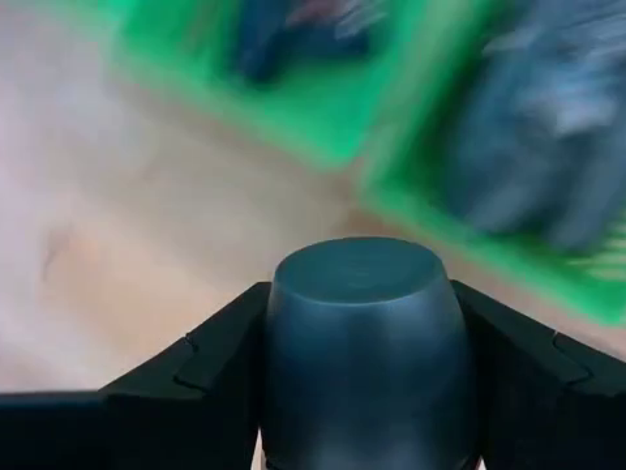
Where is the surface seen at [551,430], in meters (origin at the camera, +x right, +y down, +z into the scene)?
(0.035, 0.029, 0.062)

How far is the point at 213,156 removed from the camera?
23.0 cm

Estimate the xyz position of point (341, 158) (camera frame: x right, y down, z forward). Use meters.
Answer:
(0.014, -0.039, 0.216)

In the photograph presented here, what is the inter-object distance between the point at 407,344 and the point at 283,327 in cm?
2.3

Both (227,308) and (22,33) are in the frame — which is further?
(22,33)

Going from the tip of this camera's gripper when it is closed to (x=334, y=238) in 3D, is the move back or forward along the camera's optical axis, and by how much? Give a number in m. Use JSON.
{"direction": "forward", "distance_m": 0.114}

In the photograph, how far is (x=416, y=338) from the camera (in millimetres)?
76

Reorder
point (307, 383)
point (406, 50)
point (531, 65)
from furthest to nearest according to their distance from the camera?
1. point (406, 50)
2. point (531, 65)
3. point (307, 383)

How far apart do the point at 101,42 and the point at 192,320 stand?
161 mm

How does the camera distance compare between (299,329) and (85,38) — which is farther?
(85,38)

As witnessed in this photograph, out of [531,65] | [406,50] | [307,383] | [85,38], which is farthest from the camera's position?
[85,38]

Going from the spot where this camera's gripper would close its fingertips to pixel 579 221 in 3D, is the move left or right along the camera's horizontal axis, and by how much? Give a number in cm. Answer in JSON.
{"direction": "right", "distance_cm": 9.8}

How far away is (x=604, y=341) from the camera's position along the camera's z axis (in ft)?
0.664

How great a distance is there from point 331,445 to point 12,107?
0.893 ft

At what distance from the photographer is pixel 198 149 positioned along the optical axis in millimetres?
231

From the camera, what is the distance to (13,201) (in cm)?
25.6

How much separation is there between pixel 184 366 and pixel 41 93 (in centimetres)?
24.7

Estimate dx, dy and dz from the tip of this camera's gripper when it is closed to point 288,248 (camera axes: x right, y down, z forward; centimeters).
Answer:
(-2.6, -1.1, 11.9)

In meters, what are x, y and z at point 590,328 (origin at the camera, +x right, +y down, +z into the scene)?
(0.136, 0.046, 0.203)

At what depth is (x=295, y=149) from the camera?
221 millimetres

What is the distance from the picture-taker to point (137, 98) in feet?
0.769

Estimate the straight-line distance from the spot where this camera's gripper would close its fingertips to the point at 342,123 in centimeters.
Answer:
12.8

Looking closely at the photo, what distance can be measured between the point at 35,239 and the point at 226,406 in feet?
0.798

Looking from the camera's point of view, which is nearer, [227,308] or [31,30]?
[227,308]

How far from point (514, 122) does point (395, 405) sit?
0.467 feet

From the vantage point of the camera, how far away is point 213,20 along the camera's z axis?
22.1cm

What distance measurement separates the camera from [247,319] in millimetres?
83
